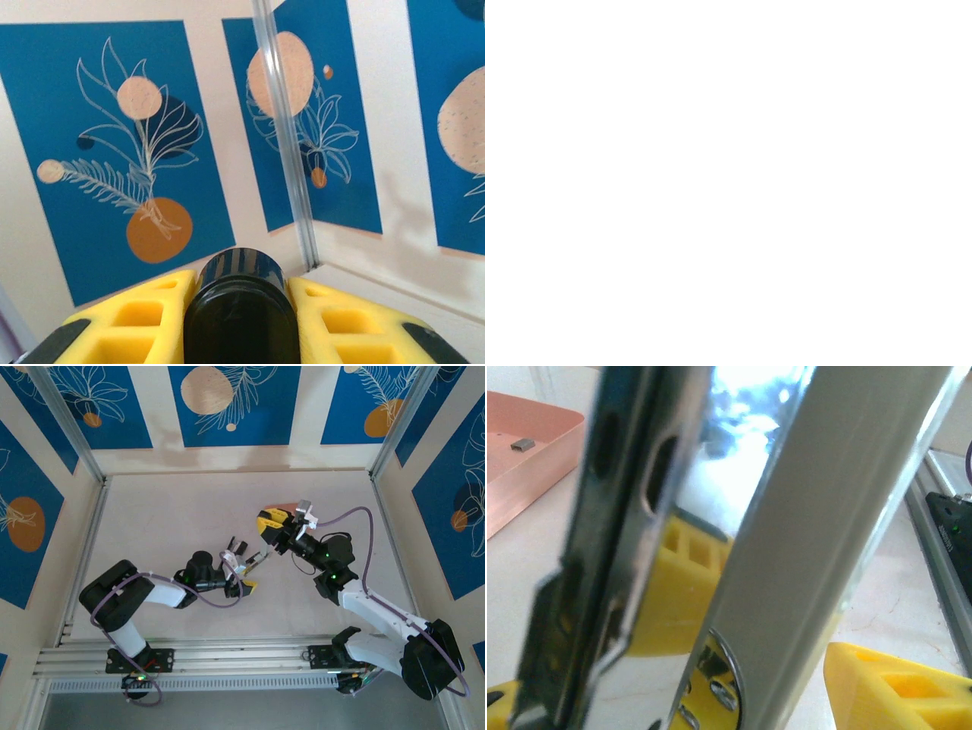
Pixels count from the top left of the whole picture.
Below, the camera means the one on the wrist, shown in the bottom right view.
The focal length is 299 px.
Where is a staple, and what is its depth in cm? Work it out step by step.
Pixel: (523, 444)
Edges: (513, 450), (533, 440)
Size in pixels = √((533 − 513)² + (450 − 440)²) = 22 px
True size ≈ 2.3 cm
Distance = focal length × true size / size in pixels = 299 × 2.3 / 22 = 31.3 cm
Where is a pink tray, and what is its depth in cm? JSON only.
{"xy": [544, 473], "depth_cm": 26.0}
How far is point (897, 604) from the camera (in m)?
0.245
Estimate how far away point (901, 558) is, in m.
0.290
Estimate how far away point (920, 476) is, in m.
0.444
